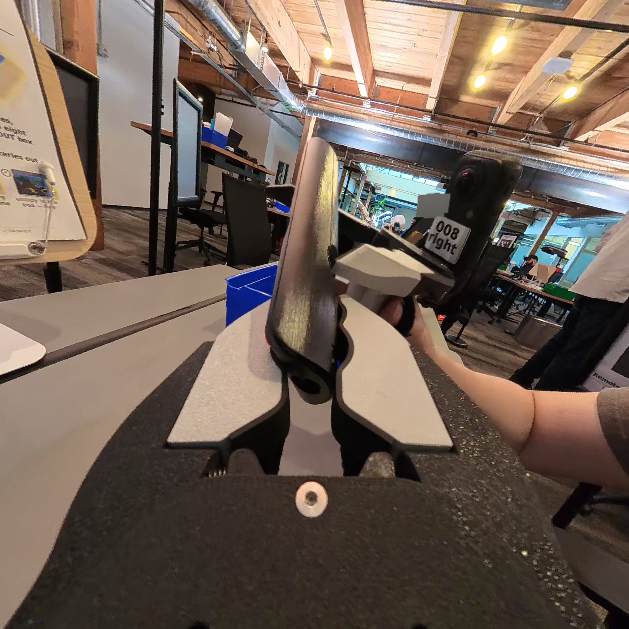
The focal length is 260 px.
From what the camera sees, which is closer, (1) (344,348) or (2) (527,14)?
(1) (344,348)

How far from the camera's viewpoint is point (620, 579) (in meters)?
0.378

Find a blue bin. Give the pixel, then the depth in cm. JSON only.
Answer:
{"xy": [248, 293], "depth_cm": 42.8}

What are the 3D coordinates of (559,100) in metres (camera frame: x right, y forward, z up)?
(3.667, 3.946, 3.196)

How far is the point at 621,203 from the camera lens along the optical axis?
15.065 feet

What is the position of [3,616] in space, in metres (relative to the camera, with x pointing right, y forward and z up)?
(-0.171, 0.145, -0.166)

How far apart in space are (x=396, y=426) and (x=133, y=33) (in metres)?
6.235

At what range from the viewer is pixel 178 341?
1.371 feet

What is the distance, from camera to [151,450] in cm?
6.0

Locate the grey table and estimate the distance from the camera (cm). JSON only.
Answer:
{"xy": [102, 357], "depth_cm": 34.0}

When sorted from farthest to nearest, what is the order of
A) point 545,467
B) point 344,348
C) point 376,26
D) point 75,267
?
point 376,26, point 75,267, point 545,467, point 344,348

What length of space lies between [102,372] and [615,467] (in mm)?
582

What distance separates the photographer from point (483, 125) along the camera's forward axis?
4741 mm

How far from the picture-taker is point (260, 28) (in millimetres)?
4409

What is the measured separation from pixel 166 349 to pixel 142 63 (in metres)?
5.970

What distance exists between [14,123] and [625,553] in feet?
7.396

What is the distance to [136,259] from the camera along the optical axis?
2636 mm

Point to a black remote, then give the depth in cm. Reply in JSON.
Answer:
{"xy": [306, 258], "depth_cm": 10.2}

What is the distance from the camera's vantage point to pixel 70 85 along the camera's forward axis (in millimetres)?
641

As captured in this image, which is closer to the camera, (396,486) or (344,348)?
(396,486)
